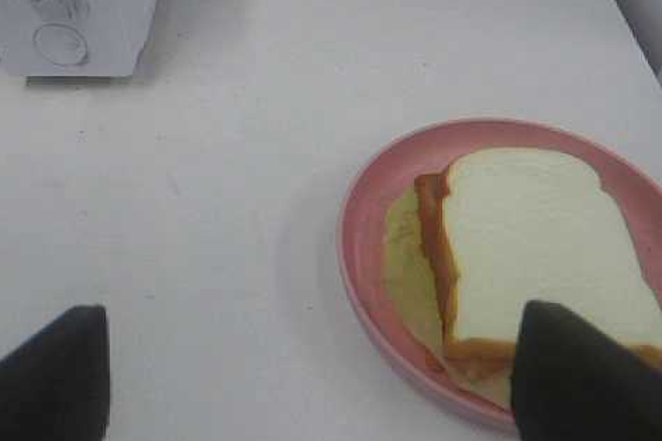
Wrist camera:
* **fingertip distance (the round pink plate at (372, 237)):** 11.8 inches.
